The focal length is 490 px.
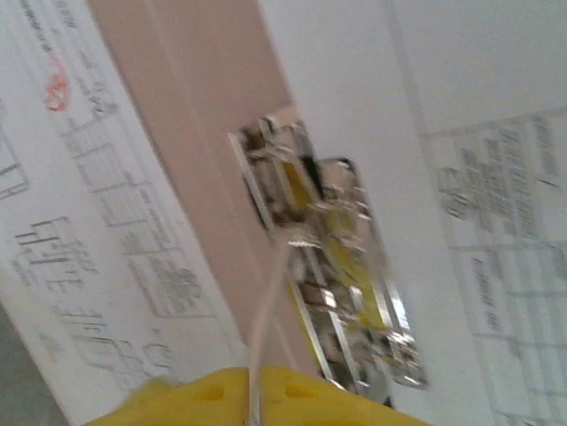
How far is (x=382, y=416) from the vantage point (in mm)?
72

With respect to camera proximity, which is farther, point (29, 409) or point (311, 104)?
point (29, 409)

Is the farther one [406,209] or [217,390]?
[406,209]

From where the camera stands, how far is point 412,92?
0.351 ft

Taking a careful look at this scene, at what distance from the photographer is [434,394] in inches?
5.57

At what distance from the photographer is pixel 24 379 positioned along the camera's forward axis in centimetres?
36.8

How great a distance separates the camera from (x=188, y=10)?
0.423 feet

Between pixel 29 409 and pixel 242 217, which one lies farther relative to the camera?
pixel 29 409

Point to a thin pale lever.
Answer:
[267,308]

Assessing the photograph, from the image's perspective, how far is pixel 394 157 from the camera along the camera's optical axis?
0.116 meters

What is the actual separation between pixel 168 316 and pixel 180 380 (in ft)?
0.125

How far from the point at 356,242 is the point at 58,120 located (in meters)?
0.127

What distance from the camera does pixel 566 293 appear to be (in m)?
0.109

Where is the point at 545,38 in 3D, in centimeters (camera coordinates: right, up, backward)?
(4.7, 3.2, -9.0)

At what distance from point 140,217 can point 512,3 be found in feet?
0.448

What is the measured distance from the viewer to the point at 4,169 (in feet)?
0.744

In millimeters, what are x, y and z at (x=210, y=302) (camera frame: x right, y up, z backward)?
(-27, -33, -180)

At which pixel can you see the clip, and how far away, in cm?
(331,271), 13.5 cm
